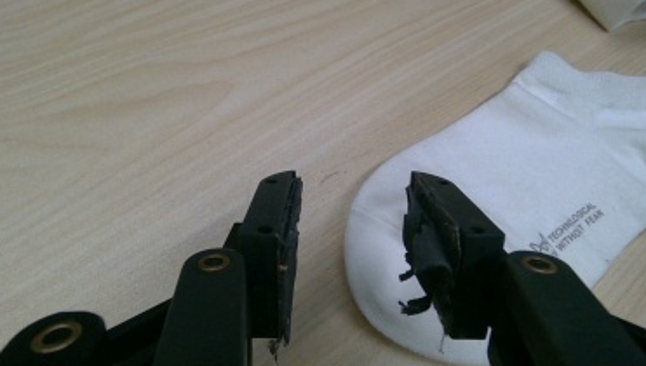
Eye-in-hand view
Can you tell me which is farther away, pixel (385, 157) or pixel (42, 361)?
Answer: pixel (385, 157)
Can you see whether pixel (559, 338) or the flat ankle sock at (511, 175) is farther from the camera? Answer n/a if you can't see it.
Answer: flat ankle sock at (511, 175)
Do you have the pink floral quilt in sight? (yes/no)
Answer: no
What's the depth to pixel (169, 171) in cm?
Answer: 13.9
